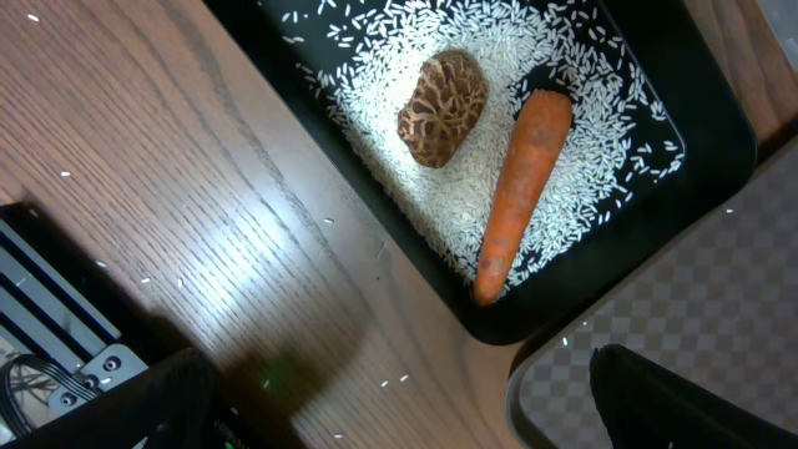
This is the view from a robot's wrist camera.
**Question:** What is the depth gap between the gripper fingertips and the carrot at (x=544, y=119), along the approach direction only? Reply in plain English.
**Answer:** Along where the gripper points, the separation between its tips and the carrot at (x=544, y=119) is 15 centimeters.

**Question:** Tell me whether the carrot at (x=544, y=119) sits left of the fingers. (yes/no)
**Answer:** No.

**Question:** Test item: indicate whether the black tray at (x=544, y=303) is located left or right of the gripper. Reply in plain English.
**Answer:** For alignment with the black tray at (x=544, y=303), the direction of travel is right.

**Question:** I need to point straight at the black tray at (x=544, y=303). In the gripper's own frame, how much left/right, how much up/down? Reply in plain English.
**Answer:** To line the gripper up with the black tray at (x=544, y=303) in its own frame, it should move 9 centimeters to the right and 9 centimeters down.

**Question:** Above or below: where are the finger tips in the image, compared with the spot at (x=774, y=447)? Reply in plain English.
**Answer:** In the image, the finger tips are above the spot at (x=774, y=447).

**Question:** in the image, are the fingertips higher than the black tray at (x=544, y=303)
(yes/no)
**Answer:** No.

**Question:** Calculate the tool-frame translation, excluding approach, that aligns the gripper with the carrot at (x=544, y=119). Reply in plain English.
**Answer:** Aligning the claw with the carrot at (x=544, y=119) in the gripper's own frame takes 8 centimeters to the right and 3 centimeters up.

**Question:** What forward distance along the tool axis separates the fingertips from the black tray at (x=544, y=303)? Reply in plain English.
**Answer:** Counting only the direction the gripper points, the black tray at (x=544, y=303) is ahead of the jaw tips by 14 centimeters.

